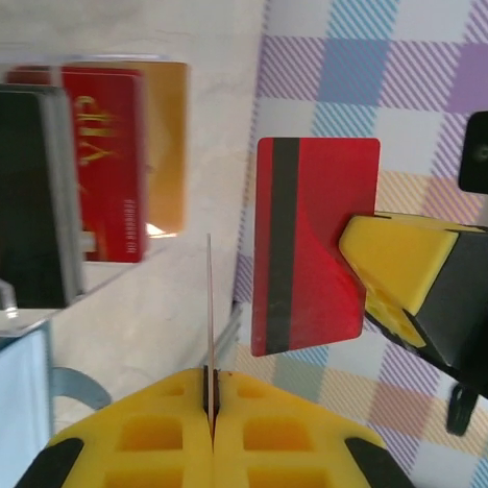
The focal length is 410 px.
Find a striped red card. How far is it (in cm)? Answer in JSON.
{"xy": [310, 248], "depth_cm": 15.9}
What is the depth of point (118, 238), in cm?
19.3
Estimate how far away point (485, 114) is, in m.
0.199
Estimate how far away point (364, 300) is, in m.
0.173
